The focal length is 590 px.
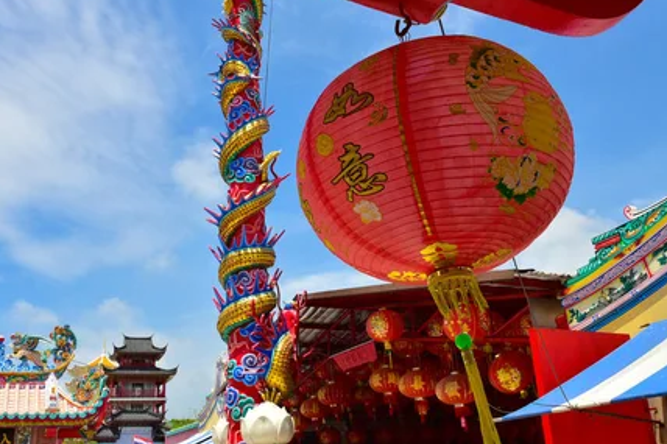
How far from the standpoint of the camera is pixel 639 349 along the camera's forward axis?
5.42m

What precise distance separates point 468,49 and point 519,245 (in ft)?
3.08

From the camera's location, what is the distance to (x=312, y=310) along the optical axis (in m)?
9.41

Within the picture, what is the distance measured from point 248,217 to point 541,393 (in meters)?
6.32

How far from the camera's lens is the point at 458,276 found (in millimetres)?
2748

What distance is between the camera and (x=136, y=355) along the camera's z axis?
128ft

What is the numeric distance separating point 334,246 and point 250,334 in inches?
293

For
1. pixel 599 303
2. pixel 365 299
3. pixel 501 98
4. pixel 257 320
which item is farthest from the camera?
pixel 257 320

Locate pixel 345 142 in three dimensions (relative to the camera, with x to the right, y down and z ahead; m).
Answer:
(0.05, -0.36, 2.66)

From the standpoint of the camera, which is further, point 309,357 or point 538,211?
point 309,357

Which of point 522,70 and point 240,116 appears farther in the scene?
point 240,116

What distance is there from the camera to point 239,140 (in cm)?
1111

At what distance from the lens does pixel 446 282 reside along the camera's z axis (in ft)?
9.06

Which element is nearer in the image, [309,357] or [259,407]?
[259,407]

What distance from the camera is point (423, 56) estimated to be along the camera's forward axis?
103 inches

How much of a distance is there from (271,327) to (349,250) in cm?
750

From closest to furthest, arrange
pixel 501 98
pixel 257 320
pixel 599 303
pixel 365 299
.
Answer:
pixel 501 98
pixel 599 303
pixel 365 299
pixel 257 320

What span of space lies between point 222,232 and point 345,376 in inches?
135

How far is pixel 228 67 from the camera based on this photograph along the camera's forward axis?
11.9 meters

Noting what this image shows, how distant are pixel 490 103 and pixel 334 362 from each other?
7.15 metres

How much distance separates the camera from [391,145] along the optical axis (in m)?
2.58

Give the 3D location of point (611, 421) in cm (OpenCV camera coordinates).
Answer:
(267, 192, 576)

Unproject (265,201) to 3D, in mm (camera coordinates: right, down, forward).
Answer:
(-1243, -368, 10756)
